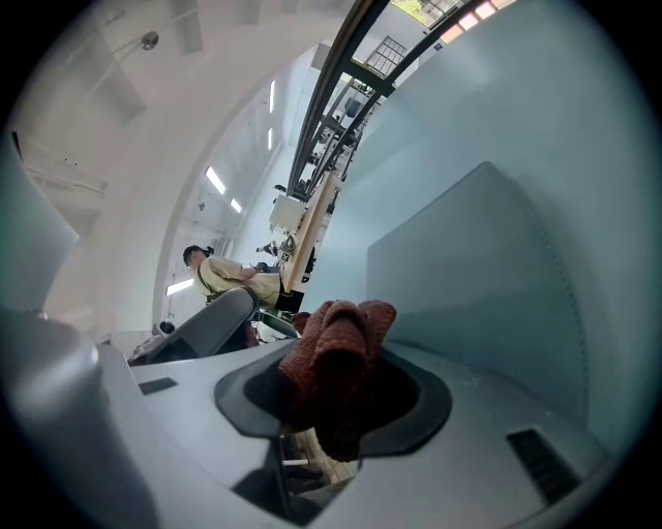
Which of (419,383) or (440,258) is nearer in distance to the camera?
(419,383)

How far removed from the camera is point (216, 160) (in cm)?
299.3

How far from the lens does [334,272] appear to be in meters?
0.286

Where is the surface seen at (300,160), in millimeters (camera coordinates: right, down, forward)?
(-246, -789, 1058)

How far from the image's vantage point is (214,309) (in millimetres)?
97

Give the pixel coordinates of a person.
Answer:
(223, 274)

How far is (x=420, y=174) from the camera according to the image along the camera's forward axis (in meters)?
0.157

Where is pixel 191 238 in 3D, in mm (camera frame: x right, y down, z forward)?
(-3923, -695, 3442)

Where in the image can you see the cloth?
(338, 355)

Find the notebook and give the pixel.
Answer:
(486,278)

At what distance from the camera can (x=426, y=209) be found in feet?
0.403

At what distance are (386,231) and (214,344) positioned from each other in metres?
0.203

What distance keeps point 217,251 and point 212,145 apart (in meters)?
4.645

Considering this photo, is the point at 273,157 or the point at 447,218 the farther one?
the point at 273,157

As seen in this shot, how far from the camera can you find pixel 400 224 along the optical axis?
14.9 centimetres

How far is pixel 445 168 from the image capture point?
0.405 feet

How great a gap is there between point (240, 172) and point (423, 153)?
5850 mm

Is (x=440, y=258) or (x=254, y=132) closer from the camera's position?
(x=440, y=258)

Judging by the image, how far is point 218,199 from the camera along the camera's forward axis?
12.900 feet

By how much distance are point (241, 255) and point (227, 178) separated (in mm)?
2642
